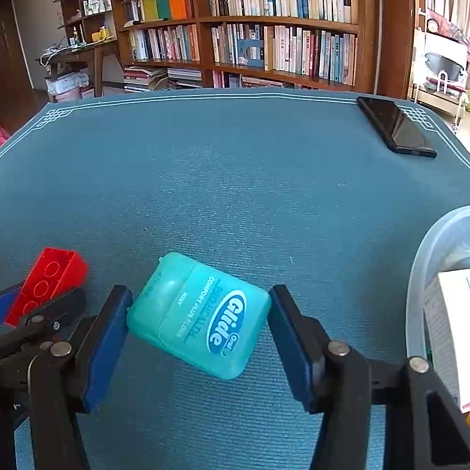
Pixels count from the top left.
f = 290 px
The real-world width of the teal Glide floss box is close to 4.8 cm.
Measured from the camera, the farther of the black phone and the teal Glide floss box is the black phone.
